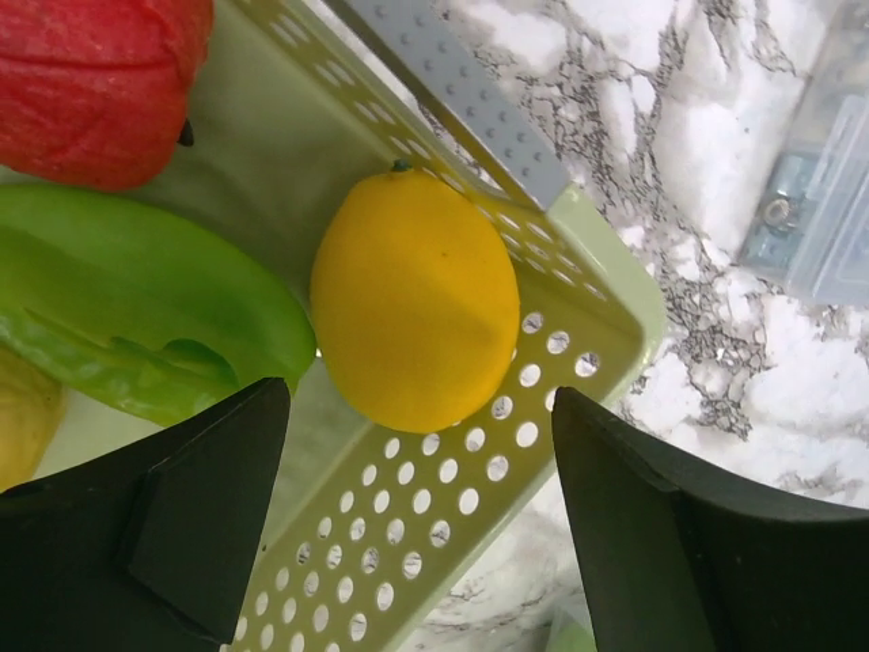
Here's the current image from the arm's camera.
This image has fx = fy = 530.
1. Which of these is closer to the viewer: the pale green perforated basket located at (382, 515) or the lemon located at (414, 292)?
The lemon
2. distance from the lemon located at (414, 292) to the pale green perforated basket located at (382, 515)?
97 mm
3. need width of the lemon located at (414, 292)
66 mm
